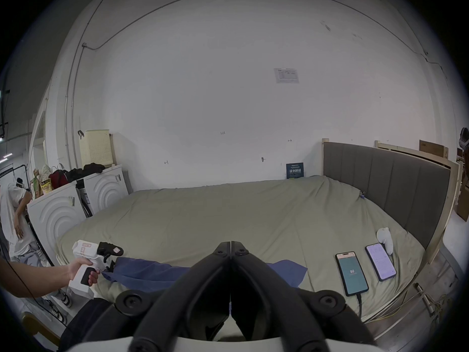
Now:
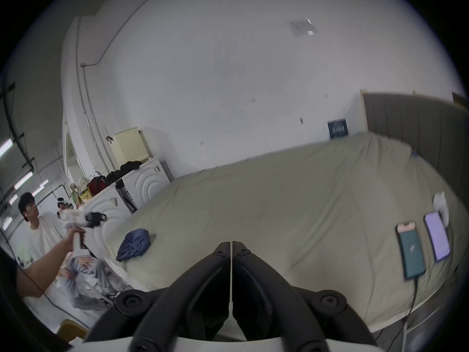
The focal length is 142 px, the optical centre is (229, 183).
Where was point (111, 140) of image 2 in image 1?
[81, 135]
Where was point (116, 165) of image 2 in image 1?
[79, 163]
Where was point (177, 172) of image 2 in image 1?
[136, 186]
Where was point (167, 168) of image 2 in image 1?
[128, 179]
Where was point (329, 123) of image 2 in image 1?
[288, 164]
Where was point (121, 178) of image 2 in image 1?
[83, 179]
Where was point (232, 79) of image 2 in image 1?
[209, 108]
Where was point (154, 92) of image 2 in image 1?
[135, 100]
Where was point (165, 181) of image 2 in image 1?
[123, 192]
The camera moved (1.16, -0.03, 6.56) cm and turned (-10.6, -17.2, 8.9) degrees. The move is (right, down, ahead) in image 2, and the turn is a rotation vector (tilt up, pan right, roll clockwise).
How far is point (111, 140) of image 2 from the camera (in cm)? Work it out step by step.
Same point in image 1: (81, 135)
Lens distortion: too large to triangulate
Depth by eye ≈ 129.8 cm
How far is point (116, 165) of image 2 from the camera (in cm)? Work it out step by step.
Same point in image 1: (79, 163)
Lens distortion: too large to triangulate
Depth by eye ≈ 174.3 cm
